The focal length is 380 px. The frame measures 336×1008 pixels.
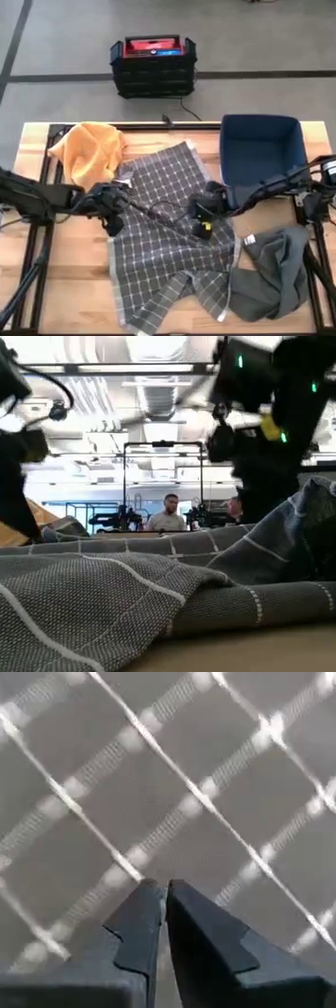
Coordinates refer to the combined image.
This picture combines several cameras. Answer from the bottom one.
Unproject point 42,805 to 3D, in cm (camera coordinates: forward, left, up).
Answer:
(12.1, 4.2, 1.1)

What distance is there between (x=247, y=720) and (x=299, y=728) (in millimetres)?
20

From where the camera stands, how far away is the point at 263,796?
13.8 cm

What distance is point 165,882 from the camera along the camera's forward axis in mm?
129

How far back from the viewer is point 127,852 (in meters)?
0.127

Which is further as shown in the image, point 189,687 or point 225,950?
point 189,687

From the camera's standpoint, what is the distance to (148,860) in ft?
0.422

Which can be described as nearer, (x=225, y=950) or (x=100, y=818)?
(x=225, y=950)

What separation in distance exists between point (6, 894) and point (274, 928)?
0.306ft

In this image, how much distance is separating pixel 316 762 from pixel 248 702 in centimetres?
3.3

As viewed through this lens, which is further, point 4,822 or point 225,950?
point 4,822

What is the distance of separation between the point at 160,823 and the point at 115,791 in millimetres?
19

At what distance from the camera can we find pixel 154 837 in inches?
5.09

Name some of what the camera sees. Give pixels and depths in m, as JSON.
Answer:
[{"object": "flat checked fabric", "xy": [171, 756], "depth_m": 0.131}]

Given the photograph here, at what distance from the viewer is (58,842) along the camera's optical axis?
122 millimetres

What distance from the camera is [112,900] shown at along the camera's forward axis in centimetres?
12.6

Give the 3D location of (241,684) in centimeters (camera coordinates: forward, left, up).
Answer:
(13.7, -2.6, 5.6)

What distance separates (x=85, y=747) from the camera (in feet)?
0.409
